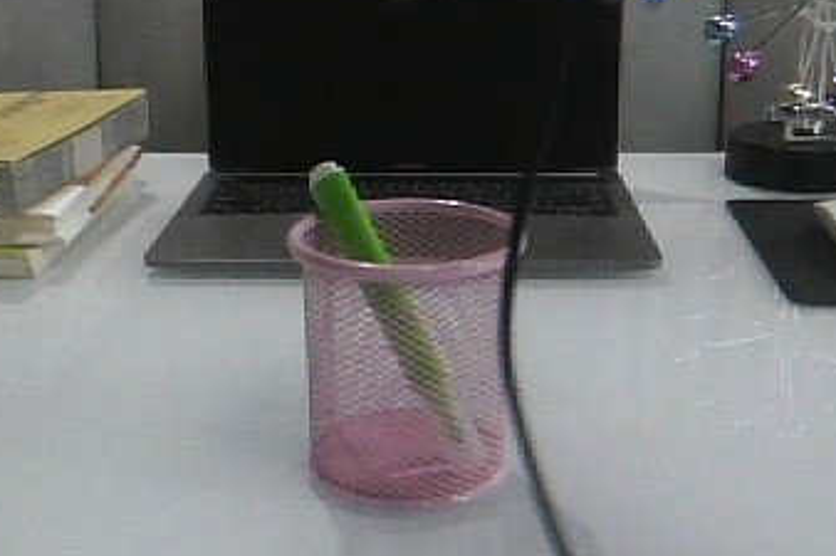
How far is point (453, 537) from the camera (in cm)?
45.4
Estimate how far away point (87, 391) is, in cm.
56.9
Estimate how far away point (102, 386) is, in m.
0.576
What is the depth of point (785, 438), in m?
0.521
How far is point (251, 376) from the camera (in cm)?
59.1
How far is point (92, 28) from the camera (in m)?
1.261
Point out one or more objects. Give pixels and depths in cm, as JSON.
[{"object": "bottom pale book", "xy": [23, 263], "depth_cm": 70.5}, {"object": "middle white book", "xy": [53, 218], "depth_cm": 71.3}]
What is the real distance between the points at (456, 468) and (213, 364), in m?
0.192
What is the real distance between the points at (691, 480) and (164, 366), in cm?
26.4
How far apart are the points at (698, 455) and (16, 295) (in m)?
0.409
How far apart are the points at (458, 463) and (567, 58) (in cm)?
50.1
